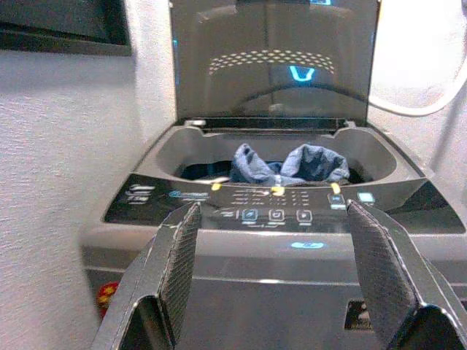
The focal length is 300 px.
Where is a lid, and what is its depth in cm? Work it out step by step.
Pixel: (263, 58)
Endpoints: (174, 63), (371, 63)
Size in the image = 371 - 174 = 197 px
True size ≈ 42.2 cm
Depth = focal length * true size / size in the image = 300 * 42.2 / 197 = 64.3 cm
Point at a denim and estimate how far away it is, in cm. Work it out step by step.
Pixel: (310, 163)
Endpoints: (232, 164), (347, 165)
Size in the image = sqrt((347 - 232)^2 + (165 - 164)^2) = 115 px
True size ≈ 24.2 cm
Depth = focal length * true size / size in the image = 300 * 24.2 / 115 = 63.1 cm
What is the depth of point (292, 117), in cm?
68.4
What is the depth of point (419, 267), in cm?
7.3
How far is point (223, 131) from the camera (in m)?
0.677
